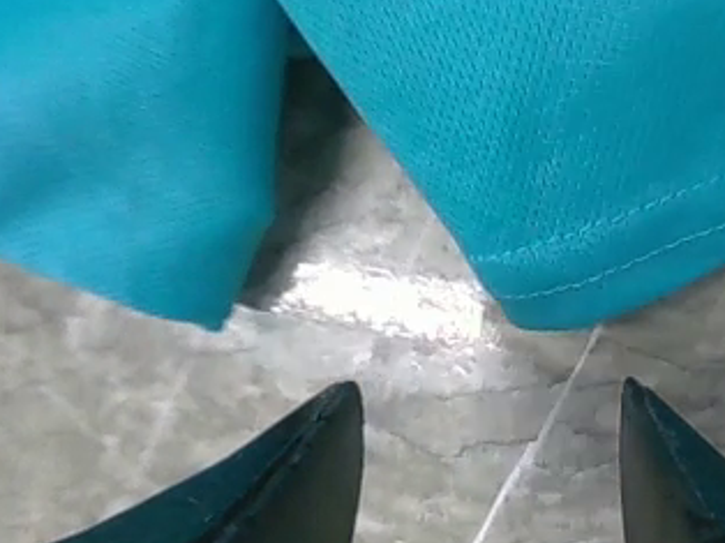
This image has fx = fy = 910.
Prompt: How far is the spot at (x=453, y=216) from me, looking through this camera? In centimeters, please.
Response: 15.3 centimeters

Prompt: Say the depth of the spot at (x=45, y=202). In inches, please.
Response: 7.1 inches

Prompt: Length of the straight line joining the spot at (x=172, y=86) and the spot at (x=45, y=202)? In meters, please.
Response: 0.036 meters

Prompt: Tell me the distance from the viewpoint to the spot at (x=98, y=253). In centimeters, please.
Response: 18.1 centimeters

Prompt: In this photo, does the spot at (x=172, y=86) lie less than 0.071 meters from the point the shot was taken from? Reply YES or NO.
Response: NO

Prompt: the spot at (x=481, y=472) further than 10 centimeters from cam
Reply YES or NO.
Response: YES

